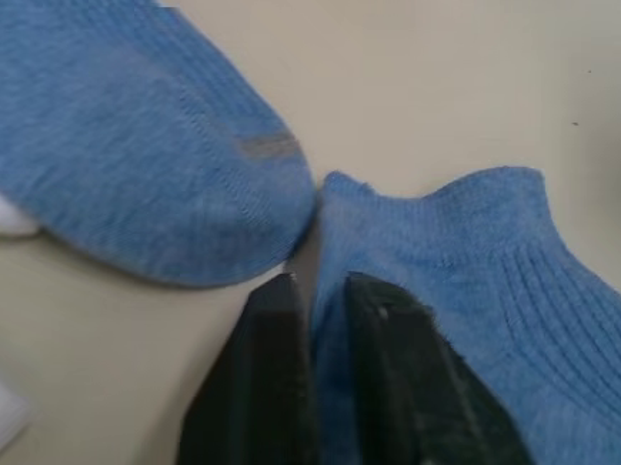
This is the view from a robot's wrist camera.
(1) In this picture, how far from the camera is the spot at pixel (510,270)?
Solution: around 12.2 centimetres
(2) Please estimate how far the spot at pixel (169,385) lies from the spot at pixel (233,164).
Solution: around 4.2 centimetres
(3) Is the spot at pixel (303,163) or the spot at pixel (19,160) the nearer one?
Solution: the spot at pixel (19,160)
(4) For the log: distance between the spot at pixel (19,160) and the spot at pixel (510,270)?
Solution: around 9.8 centimetres
